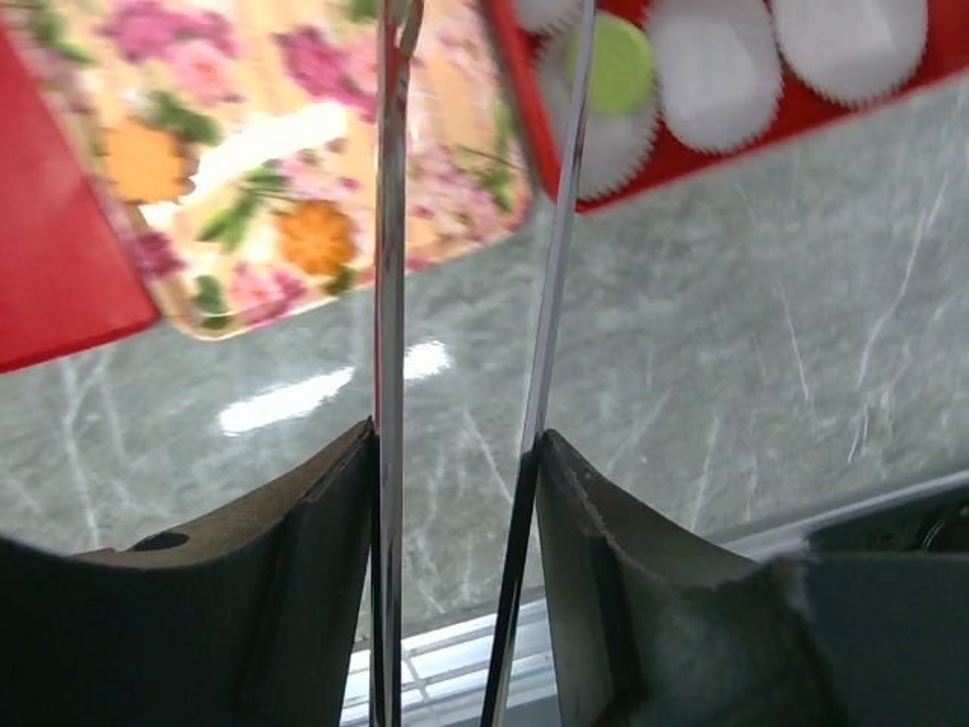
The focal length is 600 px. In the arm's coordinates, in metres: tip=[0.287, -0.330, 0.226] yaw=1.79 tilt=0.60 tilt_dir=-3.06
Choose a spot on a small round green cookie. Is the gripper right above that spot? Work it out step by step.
Small round green cookie: at (621, 76)
Going straight down, the gripper lands at: (444, 296)
Offset right in the picture ≈ 0.089 m
Offset up in the picture ≈ 0.115 m
Picture right, in the arm's axes = (cos(yaw), sin(yaw)) = (cos(1.79), sin(1.79)) = (-0.217, 0.976)
Picture up, in the arm's axes = (-sin(yaw), cos(yaw)) = (-0.976, -0.217)
Move = offset right × picture right + offset up × picture up = 0.089 × (-0.217, 0.976) + 0.115 × (-0.976, -0.217) = (-0.132, 0.062) m
New position = tip + move = (0.287, -0.330) + (-0.132, 0.062) = (0.155, -0.268) m
Length of the move = √((-0.132)² + 0.062²) = 0.146 m
Lined up (within 0.02 m)? 0.146 ≥ 0.02, so no
